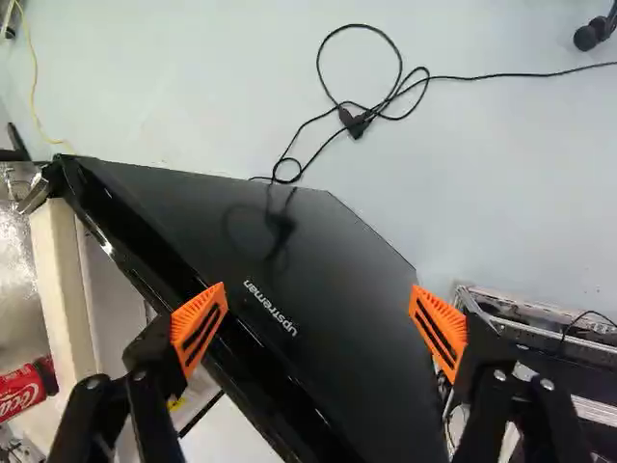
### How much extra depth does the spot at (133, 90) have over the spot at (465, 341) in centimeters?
112 centimeters.

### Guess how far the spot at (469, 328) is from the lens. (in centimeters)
13 centimeters.

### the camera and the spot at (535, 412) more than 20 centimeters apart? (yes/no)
No.

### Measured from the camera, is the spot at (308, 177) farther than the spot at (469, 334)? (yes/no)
Yes.

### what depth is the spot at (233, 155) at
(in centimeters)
109 centimeters.

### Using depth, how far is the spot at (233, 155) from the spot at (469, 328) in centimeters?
116 centimeters.

